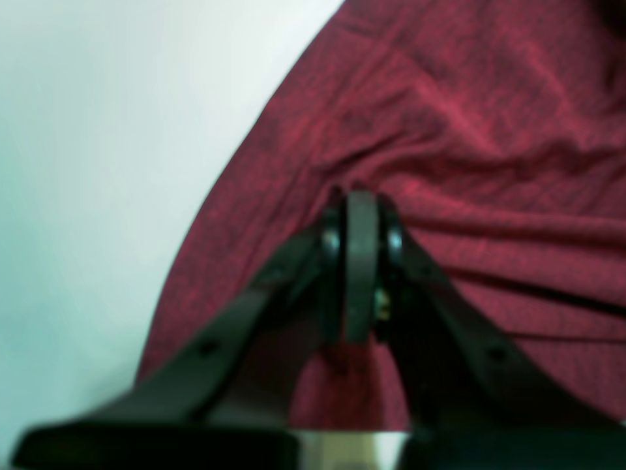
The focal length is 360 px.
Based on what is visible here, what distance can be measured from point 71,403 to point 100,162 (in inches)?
3.10

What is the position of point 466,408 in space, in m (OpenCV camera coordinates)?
(0.026, 0.030, 0.057)

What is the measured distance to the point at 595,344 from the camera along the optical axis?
0.408 feet

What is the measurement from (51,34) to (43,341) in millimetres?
96

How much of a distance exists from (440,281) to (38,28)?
0.141m

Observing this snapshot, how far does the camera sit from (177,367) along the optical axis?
0.211 ft

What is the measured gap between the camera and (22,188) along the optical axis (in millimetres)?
120

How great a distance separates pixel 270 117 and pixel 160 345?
0.084 m

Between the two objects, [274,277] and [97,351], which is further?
[97,351]

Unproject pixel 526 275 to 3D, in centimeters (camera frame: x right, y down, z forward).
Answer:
(7.9, 1.5, 12.3)

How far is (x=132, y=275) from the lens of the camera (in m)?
0.120

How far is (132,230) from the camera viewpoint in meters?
0.119

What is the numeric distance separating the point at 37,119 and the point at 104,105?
0.069 feet

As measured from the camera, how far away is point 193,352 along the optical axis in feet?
0.219

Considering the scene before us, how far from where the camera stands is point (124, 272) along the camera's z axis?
0.120m

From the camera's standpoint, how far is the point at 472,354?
0.202 ft

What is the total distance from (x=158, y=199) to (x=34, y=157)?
3.9cm

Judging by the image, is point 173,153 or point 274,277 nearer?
point 274,277

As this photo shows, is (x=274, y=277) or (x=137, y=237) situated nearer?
(x=274, y=277)

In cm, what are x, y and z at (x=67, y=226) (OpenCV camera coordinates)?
(-7.6, -0.2, 12.0)

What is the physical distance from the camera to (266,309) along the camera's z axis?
7.7 cm
